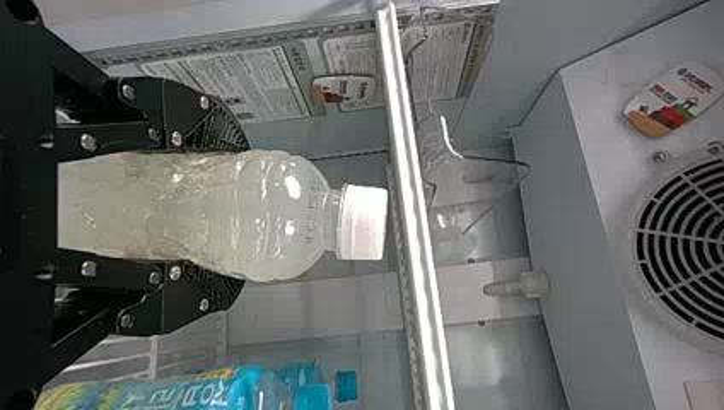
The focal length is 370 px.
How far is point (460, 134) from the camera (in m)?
0.563
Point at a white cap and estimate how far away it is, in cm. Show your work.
Position in the image: (362, 222)
Edges: (359, 258), (364, 186)
Span in pixels = sqrt((364 - 359)**2 + (258 - 186)**2) = 72 px
Real span ~ 2.8 cm
Distance = focal length * real span / span in pixels = 370 * 2.8 / 72 = 14.4 cm
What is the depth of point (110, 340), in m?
0.332
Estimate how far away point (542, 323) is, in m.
0.531
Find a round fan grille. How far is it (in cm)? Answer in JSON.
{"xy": [687, 246], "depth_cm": 31.2}
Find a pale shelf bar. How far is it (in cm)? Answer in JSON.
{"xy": [415, 214], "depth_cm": 23.5}
